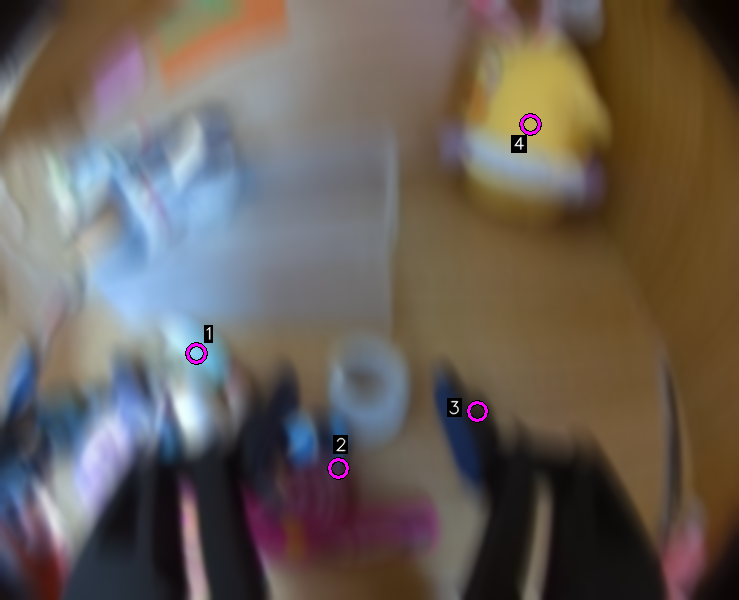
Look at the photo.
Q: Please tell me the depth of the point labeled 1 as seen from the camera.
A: 0.167 m.
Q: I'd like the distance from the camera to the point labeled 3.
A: 0.084 m.
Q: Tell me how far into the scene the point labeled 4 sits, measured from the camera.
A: 0.148 m.
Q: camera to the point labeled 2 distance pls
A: 0.109 m.
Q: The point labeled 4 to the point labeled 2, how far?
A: 0.243 m.
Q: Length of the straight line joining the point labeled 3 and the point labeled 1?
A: 0.171 m.
